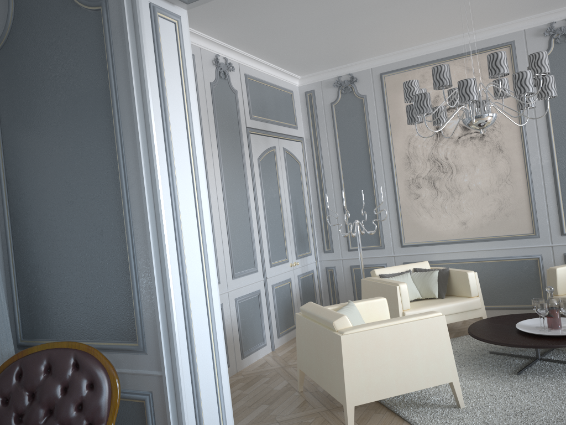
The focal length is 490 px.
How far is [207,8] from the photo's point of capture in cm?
348

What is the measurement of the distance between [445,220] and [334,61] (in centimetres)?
199

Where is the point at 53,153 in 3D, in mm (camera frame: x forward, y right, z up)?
(2175, -1019, 226)

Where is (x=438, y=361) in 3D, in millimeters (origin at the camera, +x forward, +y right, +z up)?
(2788, 882, -893)

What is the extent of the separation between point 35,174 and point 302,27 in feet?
8.54

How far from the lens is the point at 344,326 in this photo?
9.05 feet

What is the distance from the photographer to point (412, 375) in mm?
2732

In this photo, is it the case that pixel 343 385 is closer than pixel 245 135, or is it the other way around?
pixel 343 385

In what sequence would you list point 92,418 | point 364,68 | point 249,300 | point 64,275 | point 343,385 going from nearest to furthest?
point 92,418, point 64,275, point 343,385, point 249,300, point 364,68

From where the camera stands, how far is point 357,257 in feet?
17.6

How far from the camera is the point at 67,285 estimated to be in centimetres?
216

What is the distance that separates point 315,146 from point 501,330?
2.85m

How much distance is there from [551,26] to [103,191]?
4.24 m

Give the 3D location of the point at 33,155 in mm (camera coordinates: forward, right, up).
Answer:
(2238, -1137, 222)

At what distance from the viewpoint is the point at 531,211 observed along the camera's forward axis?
454 cm

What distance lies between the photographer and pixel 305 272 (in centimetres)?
527

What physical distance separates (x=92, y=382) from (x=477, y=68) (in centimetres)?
434

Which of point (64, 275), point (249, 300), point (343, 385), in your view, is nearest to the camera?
point (64, 275)

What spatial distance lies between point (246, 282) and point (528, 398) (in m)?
2.27

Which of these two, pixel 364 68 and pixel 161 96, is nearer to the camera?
pixel 161 96

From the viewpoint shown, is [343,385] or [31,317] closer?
[31,317]

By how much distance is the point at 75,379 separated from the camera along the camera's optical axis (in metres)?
1.87

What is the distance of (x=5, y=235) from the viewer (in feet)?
7.74
